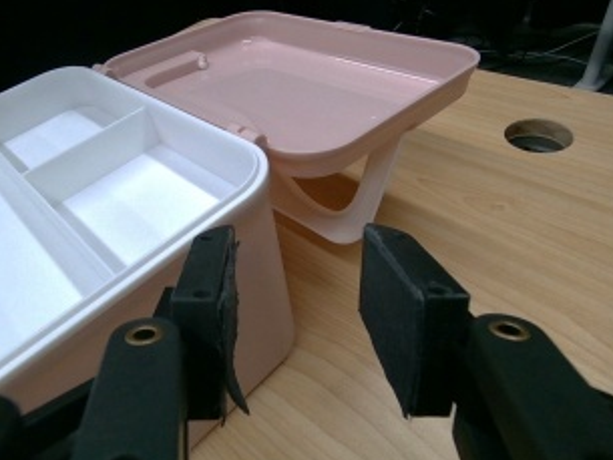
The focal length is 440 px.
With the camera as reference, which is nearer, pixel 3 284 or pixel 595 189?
pixel 3 284

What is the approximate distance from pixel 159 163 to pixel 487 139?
282mm

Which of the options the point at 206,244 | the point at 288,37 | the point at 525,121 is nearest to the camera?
the point at 206,244

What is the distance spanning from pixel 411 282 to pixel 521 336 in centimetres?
1.8

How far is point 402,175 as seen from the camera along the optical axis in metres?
0.36

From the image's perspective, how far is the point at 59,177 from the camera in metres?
0.21

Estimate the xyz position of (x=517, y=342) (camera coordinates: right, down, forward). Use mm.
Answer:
(31, 17, 68)

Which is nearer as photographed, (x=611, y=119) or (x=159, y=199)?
(x=159, y=199)

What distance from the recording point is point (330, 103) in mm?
284

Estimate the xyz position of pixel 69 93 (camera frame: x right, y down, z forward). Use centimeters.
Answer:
(-16.2, -9.4, 28.3)

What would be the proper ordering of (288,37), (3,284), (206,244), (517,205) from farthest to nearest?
(288,37), (517,205), (3,284), (206,244)

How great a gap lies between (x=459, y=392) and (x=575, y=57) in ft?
6.68

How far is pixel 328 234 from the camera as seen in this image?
0.28m

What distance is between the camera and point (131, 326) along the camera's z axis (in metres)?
0.07

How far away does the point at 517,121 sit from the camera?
15.70 inches

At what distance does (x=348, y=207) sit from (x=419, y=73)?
0.11 meters

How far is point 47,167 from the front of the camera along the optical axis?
0.20 metres

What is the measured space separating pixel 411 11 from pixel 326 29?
171.1 centimetres

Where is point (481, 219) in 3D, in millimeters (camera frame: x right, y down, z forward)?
(122, -7, 320)

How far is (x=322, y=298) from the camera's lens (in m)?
0.29

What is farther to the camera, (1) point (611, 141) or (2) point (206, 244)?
(1) point (611, 141)

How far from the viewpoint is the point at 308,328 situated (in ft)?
0.89

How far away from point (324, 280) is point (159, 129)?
0.468 feet
